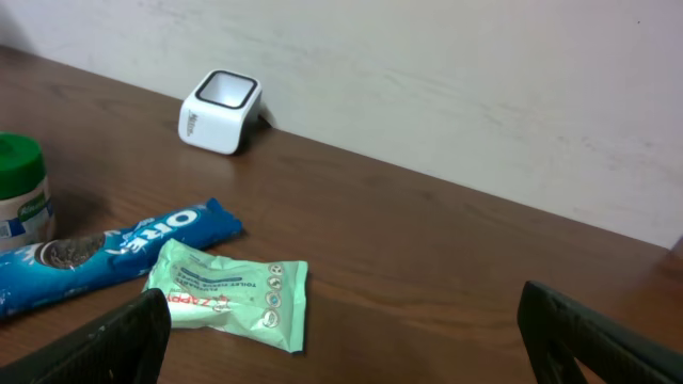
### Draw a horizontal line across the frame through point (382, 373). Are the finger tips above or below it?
above

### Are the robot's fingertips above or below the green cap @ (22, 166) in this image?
below

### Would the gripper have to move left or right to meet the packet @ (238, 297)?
left

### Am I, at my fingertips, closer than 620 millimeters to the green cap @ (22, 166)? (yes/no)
yes

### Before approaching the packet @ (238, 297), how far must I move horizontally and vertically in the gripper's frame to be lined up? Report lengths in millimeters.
left 75, down 108

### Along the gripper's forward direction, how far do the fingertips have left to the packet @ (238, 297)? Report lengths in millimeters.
129

